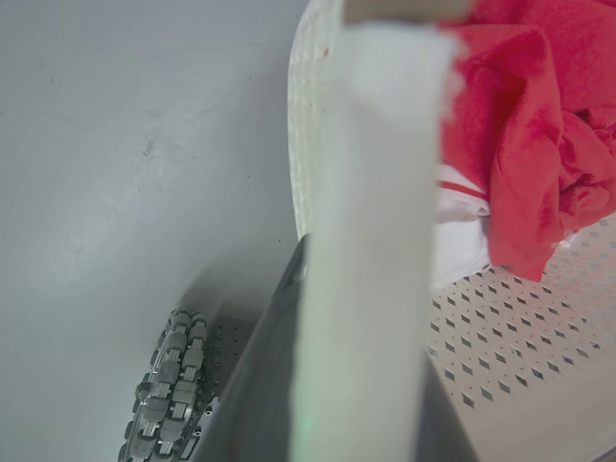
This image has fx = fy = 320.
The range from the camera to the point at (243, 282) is 18.0 inches.
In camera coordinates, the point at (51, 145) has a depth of 13.7 inches.
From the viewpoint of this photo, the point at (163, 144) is 14.4 inches away.
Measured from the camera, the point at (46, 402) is 18.3 inches away.
